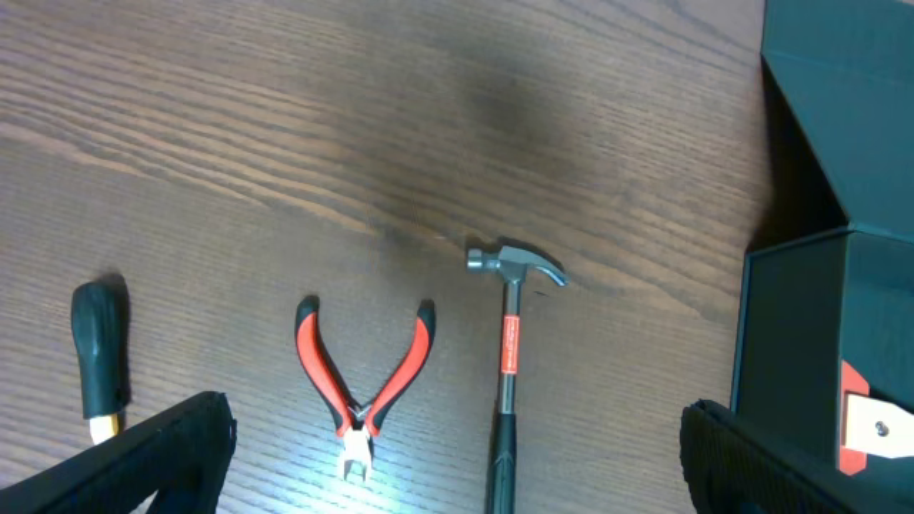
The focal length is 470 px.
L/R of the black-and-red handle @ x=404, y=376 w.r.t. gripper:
left
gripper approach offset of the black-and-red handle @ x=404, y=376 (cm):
14.8
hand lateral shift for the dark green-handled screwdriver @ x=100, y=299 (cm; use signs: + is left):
20.7
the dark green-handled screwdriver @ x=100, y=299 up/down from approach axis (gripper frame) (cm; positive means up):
-6.5
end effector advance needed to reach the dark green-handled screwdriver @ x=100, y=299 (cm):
15.5
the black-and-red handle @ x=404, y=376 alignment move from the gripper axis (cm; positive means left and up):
3.3, -11.4
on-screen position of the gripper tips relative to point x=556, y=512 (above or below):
above
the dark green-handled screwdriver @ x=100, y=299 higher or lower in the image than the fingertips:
higher
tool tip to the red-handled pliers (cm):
20.1
